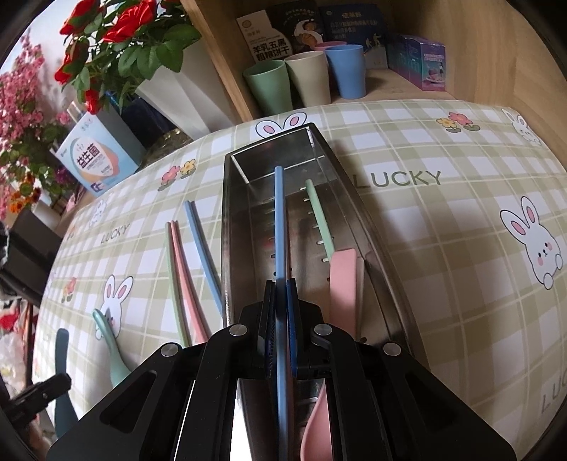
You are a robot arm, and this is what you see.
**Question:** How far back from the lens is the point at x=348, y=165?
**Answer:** 20.6cm

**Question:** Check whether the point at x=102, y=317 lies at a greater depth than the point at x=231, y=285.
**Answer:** Yes

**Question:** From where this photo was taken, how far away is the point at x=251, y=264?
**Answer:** 16.8cm

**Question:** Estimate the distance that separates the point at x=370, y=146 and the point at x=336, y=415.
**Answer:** 24.1cm

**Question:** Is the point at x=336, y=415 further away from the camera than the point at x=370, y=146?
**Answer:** No

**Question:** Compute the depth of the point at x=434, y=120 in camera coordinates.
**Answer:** 21.4cm

